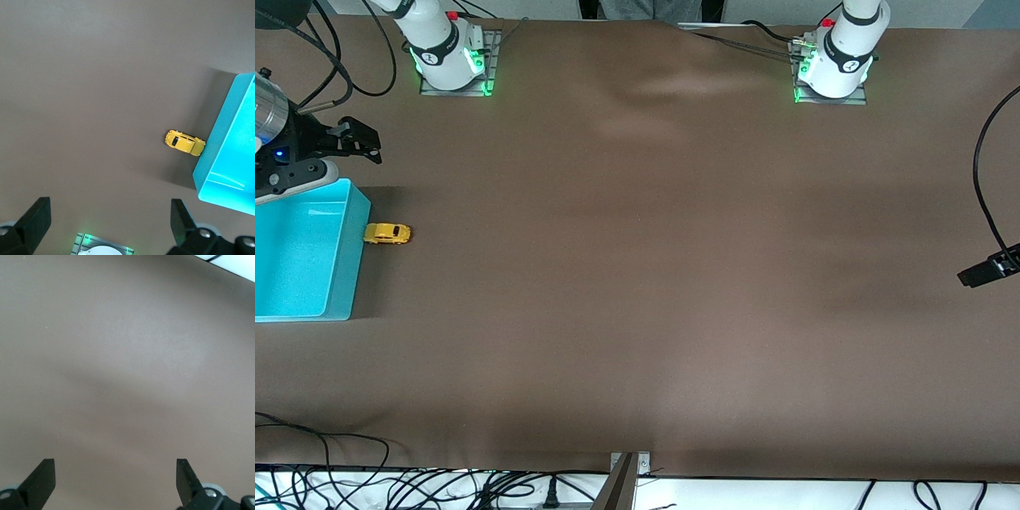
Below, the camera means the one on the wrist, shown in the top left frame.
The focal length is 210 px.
> The car at (184,142), left or right of the fingertips, and how much?
7 inches to the right
> how far is the car at (184,142) in front of gripper along the direction its pointing
15 inches
